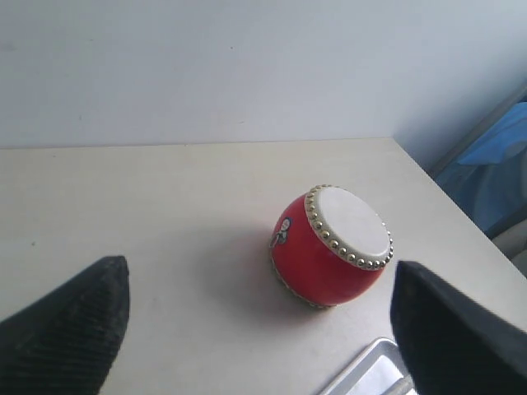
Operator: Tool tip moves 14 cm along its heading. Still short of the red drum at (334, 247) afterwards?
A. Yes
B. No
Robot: A. Yes
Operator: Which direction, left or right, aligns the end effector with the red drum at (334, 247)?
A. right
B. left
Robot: A. right
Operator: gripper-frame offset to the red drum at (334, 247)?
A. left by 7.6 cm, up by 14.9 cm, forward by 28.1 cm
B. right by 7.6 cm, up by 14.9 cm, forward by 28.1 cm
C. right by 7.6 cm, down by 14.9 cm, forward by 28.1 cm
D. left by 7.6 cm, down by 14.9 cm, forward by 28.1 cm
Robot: C. right by 7.6 cm, down by 14.9 cm, forward by 28.1 cm
